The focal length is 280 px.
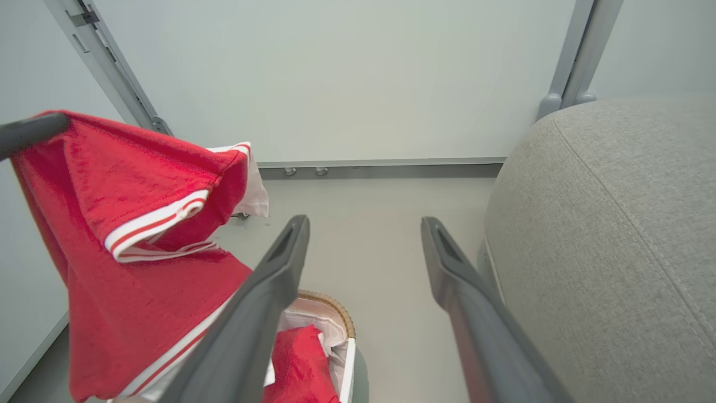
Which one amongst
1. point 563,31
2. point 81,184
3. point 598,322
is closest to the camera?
point 81,184

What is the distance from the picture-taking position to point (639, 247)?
8.11 inches

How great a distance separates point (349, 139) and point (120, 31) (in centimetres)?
56.3

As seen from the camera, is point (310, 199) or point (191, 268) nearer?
point (191, 268)

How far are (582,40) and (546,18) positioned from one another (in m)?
0.091

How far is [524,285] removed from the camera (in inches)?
12.63

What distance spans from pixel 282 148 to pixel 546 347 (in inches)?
26.72

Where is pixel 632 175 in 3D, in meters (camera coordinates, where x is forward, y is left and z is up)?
(0.240, -0.240, 0.023)

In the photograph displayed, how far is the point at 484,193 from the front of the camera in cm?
71.1

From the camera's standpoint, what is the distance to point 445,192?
73.2 cm

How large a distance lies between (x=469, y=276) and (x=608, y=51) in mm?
684

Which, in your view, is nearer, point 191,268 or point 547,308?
point 191,268

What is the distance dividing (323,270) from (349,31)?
1.600 ft

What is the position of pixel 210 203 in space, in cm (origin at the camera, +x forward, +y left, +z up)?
(22.0, 11.7, -0.2)

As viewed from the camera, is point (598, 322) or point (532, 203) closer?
point (598, 322)

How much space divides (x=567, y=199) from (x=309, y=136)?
1.881 ft

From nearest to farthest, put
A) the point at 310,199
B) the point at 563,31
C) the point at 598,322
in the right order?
1. the point at 598,322
2. the point at 563,31
3. the point at 310,199

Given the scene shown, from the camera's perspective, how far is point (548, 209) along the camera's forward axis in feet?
0.964

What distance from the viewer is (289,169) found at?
863mm

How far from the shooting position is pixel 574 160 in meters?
0.289

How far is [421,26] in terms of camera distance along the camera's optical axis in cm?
52.3

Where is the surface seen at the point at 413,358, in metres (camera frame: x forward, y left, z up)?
(0.457, -0.091, -0.257)

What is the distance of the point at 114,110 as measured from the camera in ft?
1.902
